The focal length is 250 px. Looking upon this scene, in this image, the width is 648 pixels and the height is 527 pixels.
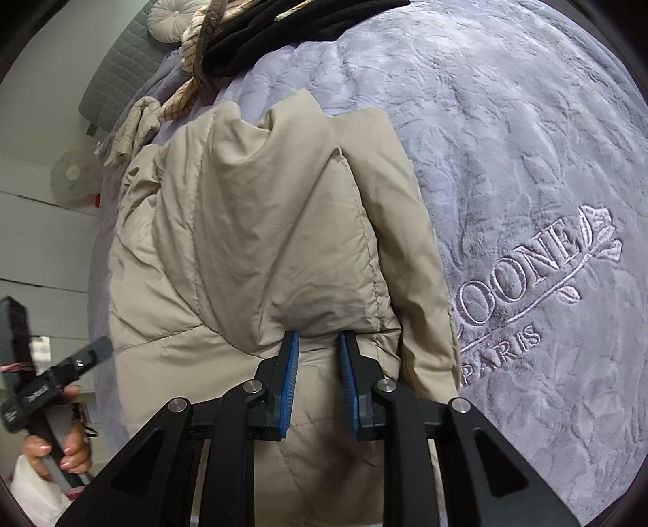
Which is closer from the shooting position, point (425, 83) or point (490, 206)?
point (490, 206)

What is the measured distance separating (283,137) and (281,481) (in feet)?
0.578

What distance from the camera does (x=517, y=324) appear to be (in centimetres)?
11.6

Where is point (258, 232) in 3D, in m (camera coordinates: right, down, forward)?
(-0.026, -0.019, 0.107)

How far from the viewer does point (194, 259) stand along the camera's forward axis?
128mm

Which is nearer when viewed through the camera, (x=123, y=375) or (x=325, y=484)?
(x=325, y=484)

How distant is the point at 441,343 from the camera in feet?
0.330

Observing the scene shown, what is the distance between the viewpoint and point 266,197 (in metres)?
0.104

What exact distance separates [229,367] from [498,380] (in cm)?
16.0

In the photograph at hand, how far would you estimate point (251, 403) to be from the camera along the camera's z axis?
0.071 m

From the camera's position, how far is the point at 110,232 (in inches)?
26.94

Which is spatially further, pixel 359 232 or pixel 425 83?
pixel 425 83

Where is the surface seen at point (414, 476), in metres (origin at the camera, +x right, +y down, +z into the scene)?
(0.023, 0.047, 0.041)

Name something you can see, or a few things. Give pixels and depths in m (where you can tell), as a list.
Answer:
- lilac blanket (527,122)
- beige puffer jacket (259,251): 0.109 m

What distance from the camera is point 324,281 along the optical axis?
11.0cm

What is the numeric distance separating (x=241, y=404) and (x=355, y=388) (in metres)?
0.039

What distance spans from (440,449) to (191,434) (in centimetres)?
8.0

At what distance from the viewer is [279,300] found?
0.116m
